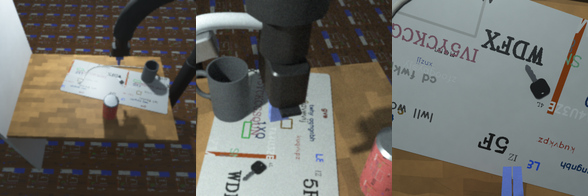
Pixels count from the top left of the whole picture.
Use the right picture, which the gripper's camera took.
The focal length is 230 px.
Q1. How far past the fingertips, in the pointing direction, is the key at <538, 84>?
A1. 16.3 centimeters

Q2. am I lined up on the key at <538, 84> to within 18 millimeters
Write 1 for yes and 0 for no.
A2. 0

